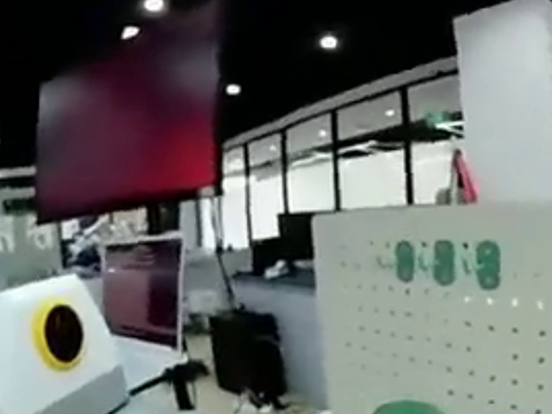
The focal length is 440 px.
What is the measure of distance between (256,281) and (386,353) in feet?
8.123

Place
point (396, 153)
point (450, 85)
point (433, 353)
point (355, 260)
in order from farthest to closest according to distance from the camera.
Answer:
point (396, 153)
point (450, 85)
point (355, 260)
point (433, 353)

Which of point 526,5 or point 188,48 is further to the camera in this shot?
point 526,5

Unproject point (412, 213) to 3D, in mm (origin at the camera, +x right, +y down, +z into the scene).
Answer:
(139, 6, 430)

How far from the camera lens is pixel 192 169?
727 millimetres

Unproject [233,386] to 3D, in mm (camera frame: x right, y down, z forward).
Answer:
(-333, 1171, 2754)

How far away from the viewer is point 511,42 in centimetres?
240.5

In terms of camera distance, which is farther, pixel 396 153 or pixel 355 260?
pixel 396 153

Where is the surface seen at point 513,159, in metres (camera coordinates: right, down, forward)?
(1.460, -0.328, 2.422)

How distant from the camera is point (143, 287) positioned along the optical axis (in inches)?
36.18

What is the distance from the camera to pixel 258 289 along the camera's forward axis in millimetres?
2853

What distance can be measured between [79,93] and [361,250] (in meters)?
0.766

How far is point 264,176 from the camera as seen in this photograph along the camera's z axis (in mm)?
5741

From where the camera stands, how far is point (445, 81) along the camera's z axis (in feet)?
12.230

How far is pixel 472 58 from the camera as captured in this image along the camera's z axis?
8.761 feet

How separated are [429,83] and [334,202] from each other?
1.774m

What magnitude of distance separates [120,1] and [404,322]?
3.441 m

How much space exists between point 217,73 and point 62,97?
487 millimetres

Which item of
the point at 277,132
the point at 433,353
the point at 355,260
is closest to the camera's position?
the point at 433,353

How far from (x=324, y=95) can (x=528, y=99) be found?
9.597 ft

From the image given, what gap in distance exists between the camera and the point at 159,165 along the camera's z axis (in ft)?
2.515

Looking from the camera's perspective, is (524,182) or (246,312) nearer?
(524,182)

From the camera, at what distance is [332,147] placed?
5046 millimetres
